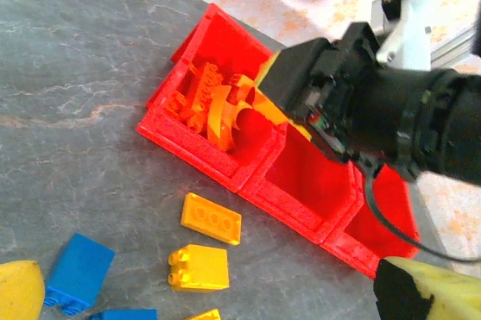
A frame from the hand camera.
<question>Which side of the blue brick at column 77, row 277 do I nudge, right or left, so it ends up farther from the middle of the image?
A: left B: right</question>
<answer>B: right</answer>
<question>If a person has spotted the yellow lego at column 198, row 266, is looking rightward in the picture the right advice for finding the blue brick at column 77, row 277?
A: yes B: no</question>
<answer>B: no</answer>
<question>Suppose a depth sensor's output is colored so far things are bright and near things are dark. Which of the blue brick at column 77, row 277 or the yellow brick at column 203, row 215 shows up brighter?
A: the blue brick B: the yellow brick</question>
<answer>B: the yellow brick</answer>
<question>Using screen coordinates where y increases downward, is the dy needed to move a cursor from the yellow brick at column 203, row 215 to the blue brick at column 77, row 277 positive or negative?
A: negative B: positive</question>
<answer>B: positive</answer>
